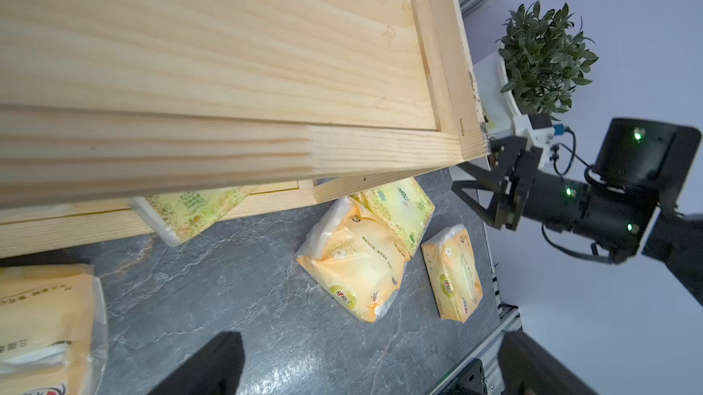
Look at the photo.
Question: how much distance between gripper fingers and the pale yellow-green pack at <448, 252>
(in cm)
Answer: 38.1

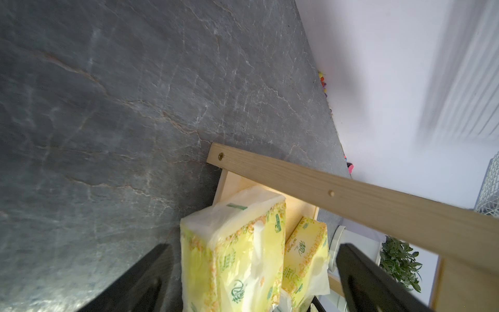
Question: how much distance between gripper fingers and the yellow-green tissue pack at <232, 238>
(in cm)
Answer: 2.8

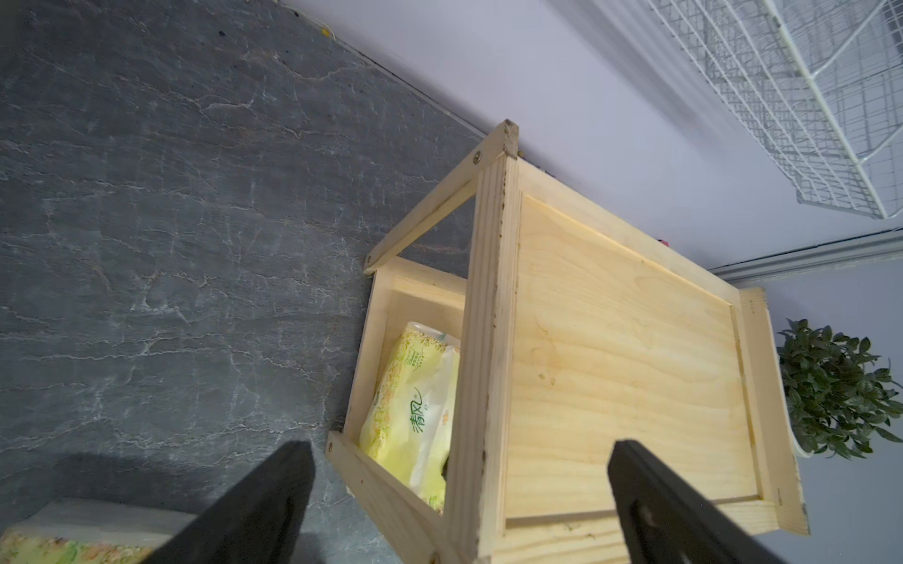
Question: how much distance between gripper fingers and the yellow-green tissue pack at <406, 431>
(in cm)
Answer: 17.1

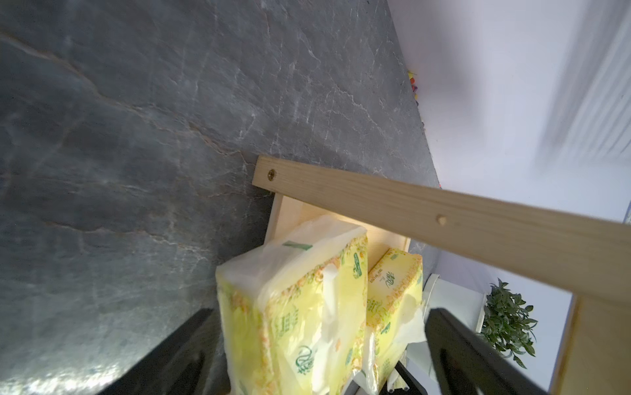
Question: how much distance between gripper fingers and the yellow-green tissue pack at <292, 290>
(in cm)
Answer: 2.3

